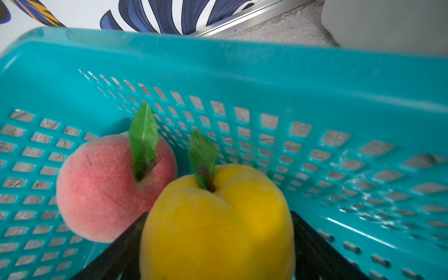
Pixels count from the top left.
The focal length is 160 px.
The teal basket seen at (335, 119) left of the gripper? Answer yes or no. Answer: No
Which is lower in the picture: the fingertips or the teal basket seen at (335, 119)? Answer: The fingertips
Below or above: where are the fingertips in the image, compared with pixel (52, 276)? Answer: Above
